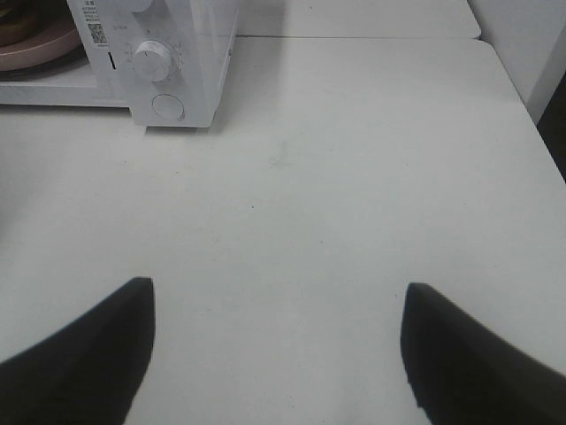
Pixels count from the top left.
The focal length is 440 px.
Which sits in front relative to the camera, the point at column 544, row 210 or the point at column 76, row 337? Answer in a sentence.
That would be the point at column 76, row 337.
The white table at column 354, row 177: less than 43 in from camera? Yes or no?
Yes.
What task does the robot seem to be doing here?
No clear task yet; the open gripper is over an empty stretch of white surface, with nothing held.
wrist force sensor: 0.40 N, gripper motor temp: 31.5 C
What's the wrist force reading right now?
0.40 N
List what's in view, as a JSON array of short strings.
["white tabletop", "light grey device with round knobs", "brown round object", "two dark gripper fingers"]
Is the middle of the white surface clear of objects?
Yes, it's clear.
